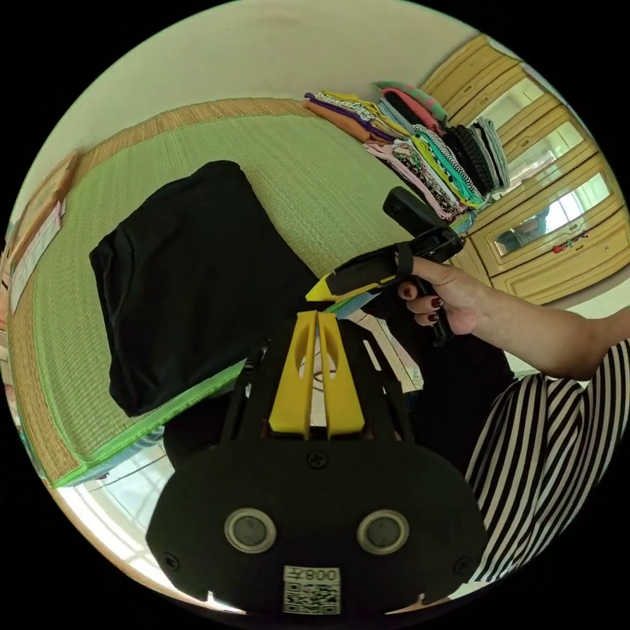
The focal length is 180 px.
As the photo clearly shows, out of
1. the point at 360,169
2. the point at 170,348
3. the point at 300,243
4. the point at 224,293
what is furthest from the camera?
the point at 360,169

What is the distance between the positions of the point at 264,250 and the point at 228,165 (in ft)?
0.835

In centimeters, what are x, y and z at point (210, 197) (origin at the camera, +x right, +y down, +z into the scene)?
(-23.0, -26.4, 30.8)

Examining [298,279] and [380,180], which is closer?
[298,279]

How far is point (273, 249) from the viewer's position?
34.5 cm

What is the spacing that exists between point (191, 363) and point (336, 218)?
1.478 ft

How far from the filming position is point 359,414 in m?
0.065

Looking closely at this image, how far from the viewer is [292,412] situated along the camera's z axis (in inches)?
2.57

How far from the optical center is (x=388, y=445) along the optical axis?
1.94 inches

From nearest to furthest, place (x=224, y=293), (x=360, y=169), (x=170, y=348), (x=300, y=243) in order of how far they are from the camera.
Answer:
(x=170, y=348)
(x=224, y=293)
(x=300, y=243)
(x=360, y=169)

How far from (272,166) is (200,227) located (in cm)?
30.0

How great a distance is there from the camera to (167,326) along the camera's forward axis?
0.239m

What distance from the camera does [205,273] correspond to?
0.285 metres

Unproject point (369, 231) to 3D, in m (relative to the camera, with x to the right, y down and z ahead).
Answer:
(0.143, -0.240, 0.458)

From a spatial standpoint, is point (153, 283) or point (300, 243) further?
point (300, 243)

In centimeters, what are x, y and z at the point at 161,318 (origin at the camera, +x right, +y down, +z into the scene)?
(-25.3, -0.1, 23.8)

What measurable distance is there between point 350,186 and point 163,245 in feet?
1.771

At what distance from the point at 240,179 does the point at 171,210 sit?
0.557 feet

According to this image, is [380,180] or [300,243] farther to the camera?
[380,180]

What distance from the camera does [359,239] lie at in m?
0.437

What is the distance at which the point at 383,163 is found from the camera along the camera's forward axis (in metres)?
0.634

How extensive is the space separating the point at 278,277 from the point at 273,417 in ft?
0.986

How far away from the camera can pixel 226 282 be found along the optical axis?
0.296 m
